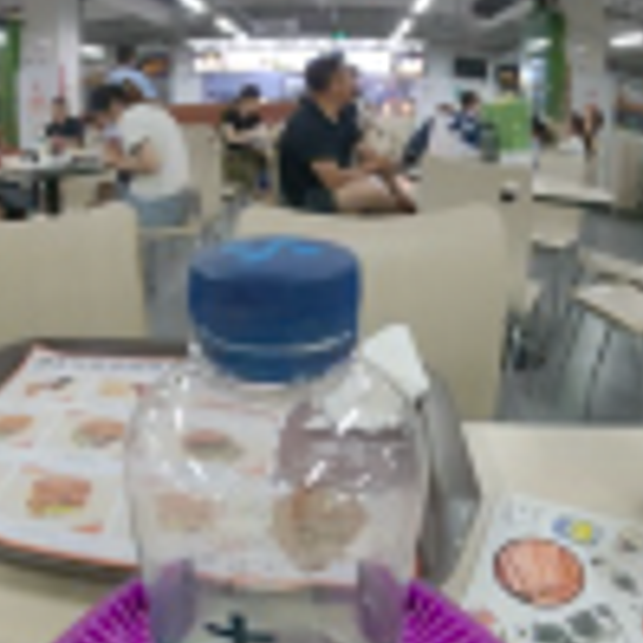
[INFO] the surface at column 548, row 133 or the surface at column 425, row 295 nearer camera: The surface at column 425, row 295.
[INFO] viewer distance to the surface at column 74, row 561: 11 inches.
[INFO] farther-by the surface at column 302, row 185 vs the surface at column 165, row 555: 95 inches.
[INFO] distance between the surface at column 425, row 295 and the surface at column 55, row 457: 18 inches.
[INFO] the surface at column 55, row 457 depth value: 14 inches.
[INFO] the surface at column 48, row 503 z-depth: 12 inches.
